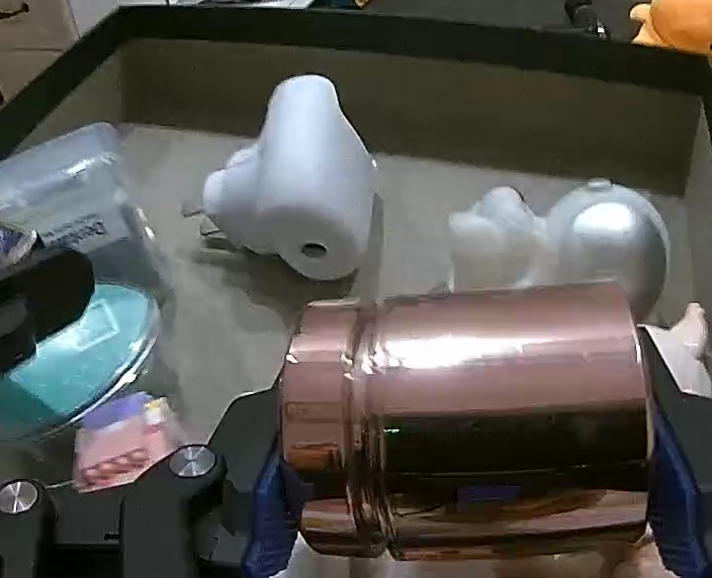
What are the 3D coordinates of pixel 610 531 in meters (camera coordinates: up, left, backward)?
(-0.040, -0.038, -0.088)

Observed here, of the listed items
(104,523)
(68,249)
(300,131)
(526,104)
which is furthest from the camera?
(526,104)

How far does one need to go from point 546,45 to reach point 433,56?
1.86 inches

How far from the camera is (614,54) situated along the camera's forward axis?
0.706ft

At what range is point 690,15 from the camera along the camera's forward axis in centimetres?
74.9

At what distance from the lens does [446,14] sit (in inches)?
39.93

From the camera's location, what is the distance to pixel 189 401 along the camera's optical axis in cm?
19.5

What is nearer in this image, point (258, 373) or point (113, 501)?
point (113, 501)

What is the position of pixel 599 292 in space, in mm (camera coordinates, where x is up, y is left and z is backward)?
(-1, -40, -97)

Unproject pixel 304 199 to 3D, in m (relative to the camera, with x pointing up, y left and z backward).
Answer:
(0.027, 0.016, -0.188)

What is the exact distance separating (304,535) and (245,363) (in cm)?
10.8

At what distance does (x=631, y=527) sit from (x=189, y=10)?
274 mm

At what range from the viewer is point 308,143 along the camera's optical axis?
0.195 meters

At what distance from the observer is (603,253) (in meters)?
0.166

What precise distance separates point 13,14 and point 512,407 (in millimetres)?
1133

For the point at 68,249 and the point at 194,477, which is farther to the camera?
the point at 68,249

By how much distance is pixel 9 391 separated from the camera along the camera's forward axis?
6.20 inches

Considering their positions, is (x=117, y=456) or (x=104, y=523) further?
(x=117, y=456)

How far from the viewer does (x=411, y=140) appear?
10.41 inches

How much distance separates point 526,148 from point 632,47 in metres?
0.063

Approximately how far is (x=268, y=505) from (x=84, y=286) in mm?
67

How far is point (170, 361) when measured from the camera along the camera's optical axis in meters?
0.206

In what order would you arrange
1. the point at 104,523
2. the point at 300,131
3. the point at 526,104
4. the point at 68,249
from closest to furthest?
the point at 104,523, the point at 68,249, the point at 300,131, the point at 526,104
